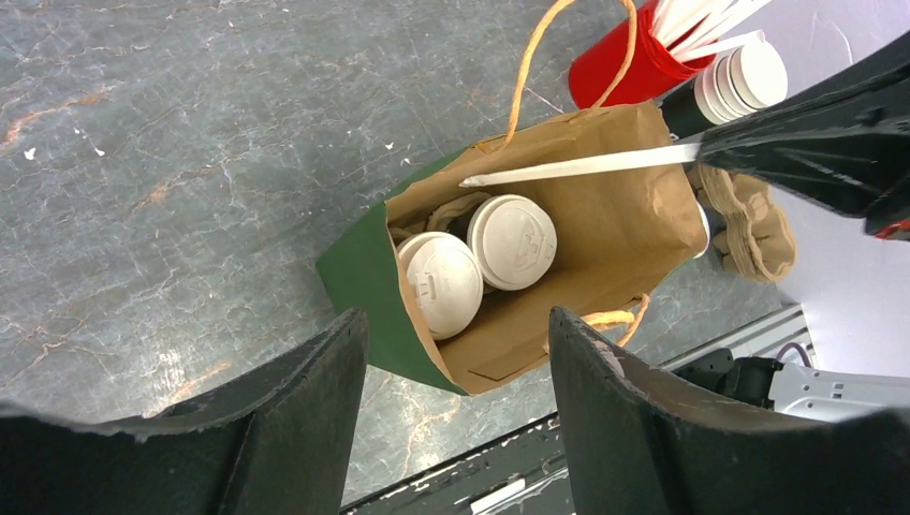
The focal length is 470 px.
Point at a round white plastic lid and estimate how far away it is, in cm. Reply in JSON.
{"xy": [440, 268], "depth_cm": 37.3}
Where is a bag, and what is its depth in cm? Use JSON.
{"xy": [624, 214], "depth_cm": 37.1}
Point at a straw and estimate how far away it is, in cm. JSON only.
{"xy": [674, 155], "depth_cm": 25.6}
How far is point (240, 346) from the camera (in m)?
0.434
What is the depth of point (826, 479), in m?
0.040
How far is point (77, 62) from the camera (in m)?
0.412
